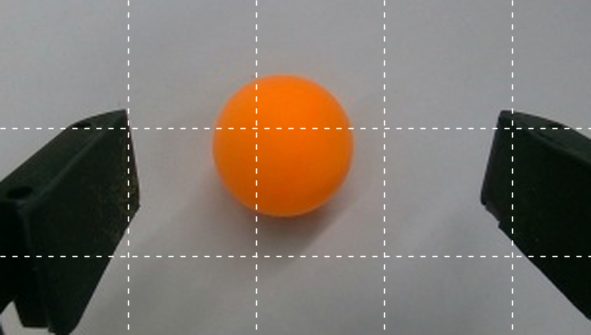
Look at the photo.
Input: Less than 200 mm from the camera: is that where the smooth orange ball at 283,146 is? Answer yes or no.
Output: Yes.
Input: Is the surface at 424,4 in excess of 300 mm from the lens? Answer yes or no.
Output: No.
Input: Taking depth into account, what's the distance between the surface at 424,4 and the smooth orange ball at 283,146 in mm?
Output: 117 mm.
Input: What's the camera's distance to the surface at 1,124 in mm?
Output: 135 mm.
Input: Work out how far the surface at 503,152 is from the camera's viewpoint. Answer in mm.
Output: 94 mm.
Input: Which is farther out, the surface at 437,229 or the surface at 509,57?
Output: The surface at 509,57.
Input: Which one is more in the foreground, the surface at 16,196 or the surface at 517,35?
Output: The surface at 16,196.
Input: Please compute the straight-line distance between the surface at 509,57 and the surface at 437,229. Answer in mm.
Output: 87 mm.
